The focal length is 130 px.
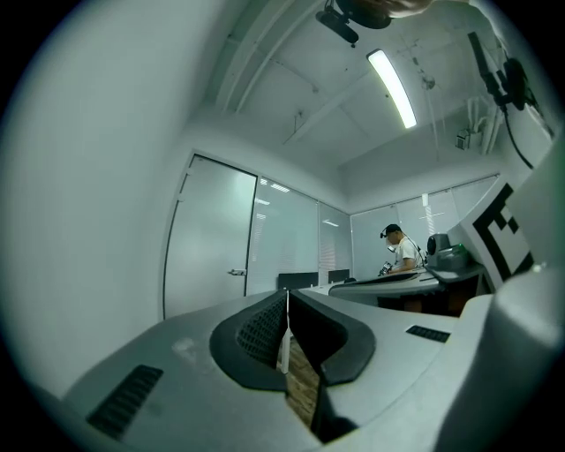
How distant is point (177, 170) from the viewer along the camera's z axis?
3.961ft

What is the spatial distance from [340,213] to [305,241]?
1386mm

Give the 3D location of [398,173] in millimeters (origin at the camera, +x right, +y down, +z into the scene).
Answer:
(2468, -1124, 2269)

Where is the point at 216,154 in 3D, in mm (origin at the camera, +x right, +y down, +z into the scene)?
(-888, -919, 1516)

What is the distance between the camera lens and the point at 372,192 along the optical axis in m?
2.77

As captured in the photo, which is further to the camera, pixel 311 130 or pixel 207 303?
pixel 311 130

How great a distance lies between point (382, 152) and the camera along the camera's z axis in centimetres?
255.3

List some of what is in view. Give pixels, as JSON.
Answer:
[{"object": "frosted glass door", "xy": [213, 239]}]

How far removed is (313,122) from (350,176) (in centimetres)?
190.6

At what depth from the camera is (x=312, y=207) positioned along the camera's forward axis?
2450mm

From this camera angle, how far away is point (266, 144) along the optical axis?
203.8 centimetres

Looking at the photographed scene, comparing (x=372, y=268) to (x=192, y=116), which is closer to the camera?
(x=192, y=116)

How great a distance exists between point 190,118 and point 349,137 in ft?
9.81

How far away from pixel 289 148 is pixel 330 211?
1.54 meters

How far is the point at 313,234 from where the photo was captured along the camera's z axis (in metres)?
2.34

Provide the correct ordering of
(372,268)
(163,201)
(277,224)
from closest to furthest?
(163,201)
(277,224)
(372,268)

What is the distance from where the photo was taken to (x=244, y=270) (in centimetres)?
150.4

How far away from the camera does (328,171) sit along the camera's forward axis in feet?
10.02
